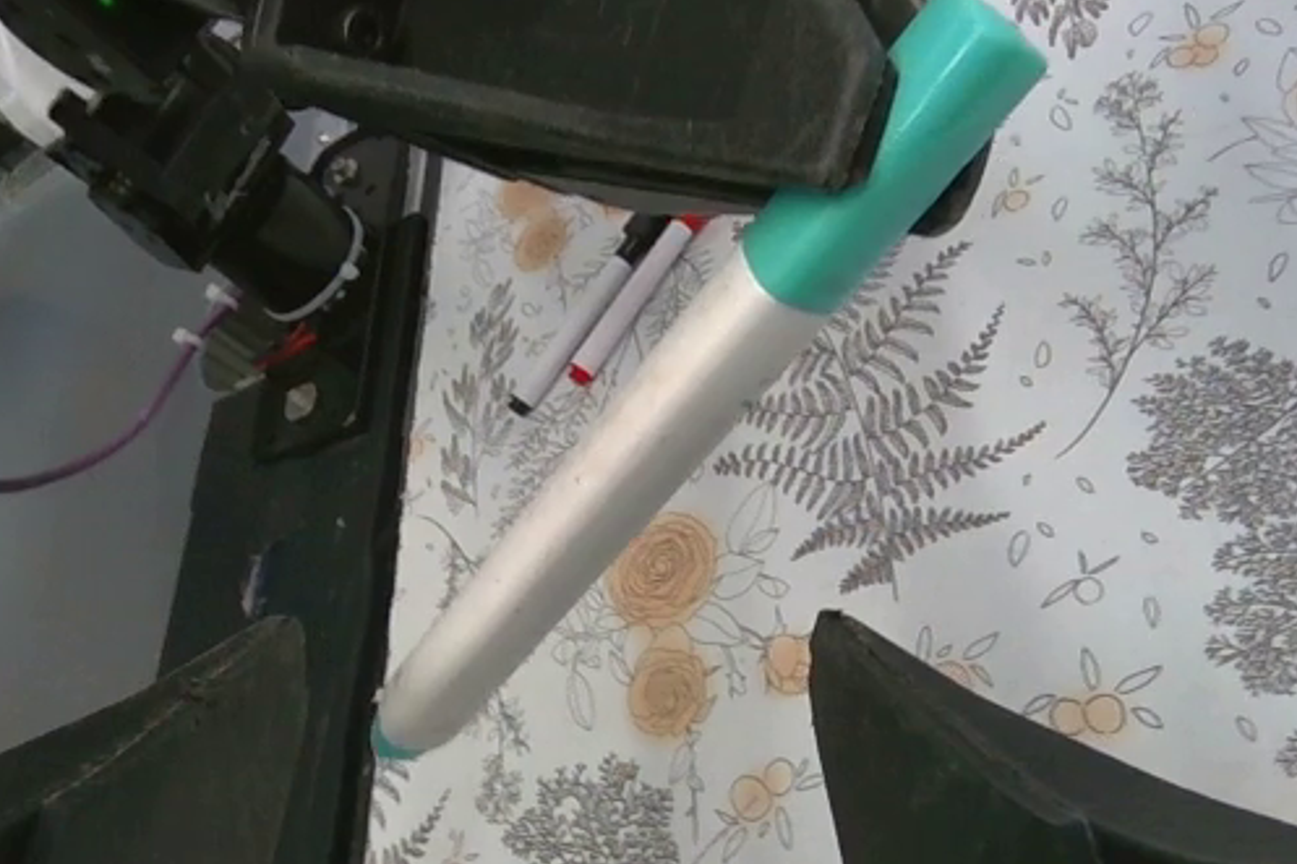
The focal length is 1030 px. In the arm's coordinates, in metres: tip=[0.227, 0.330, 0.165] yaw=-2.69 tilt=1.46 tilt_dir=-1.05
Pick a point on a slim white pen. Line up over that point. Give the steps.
Slim white pen: at (570, 332)
Where the gripper would land: (557, 639)
Error right in the image: about -0.080 m
Error up in the image: about 0.201 m
Image right, in the arm's axes = (cos(yaw), sin(yaw)) = (cos(-2.69), sin(-2.69)) = (-0.900, -0.436)
Image up, in the arm's axes = (-sin(yaw), cos(yaw)) = (0.436, -0.900)
Move = error right * image right + error up * image up = -0.080 * (-0.900, -0.436) + 0.201 * (0.436, -0.900) = (0.160, -0.146) m
Goal = tip + move = (0.227, 0.330) + (0.160, -0.146) = (0.387, 0.184) m
Distance to move = sqrt(0.160^2 + (-0.146)^2) = 0.217 m
Lined up before the move (within 0.02 m)? 0.217 >= 0.02, so no
